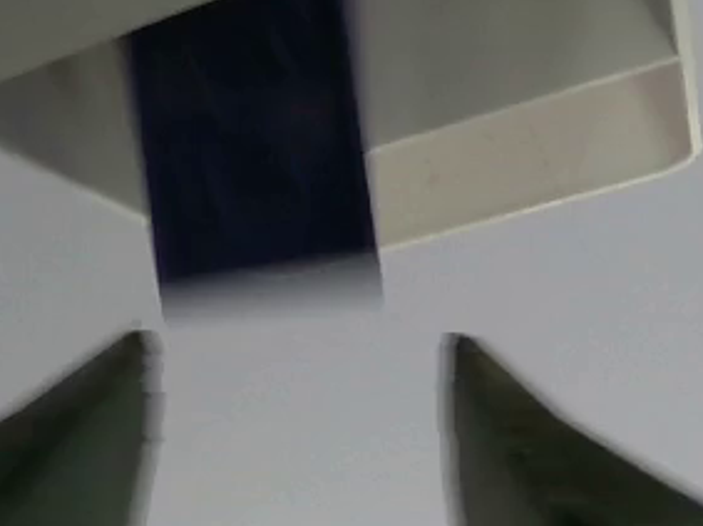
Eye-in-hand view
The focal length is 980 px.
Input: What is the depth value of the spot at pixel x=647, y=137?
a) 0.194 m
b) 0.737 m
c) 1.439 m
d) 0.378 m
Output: a
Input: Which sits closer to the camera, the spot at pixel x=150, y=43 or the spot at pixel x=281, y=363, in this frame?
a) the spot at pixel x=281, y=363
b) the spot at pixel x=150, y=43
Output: b
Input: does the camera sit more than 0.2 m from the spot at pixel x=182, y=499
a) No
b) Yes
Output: b
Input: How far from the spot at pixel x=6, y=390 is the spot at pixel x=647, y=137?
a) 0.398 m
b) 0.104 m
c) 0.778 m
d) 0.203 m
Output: d
